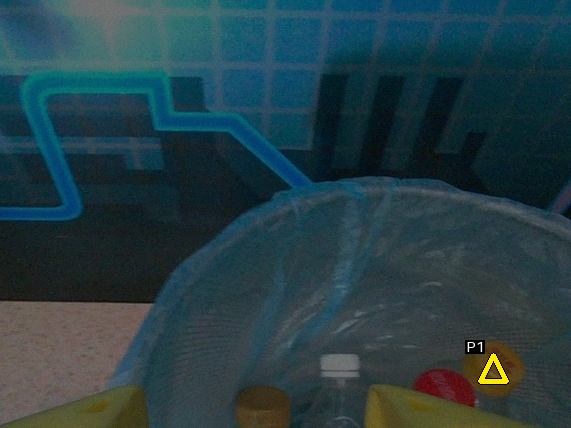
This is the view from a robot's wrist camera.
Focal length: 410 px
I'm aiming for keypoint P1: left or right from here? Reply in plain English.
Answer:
Looks like right.
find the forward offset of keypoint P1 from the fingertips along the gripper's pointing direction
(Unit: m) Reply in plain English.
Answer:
That'd be 0.117m.
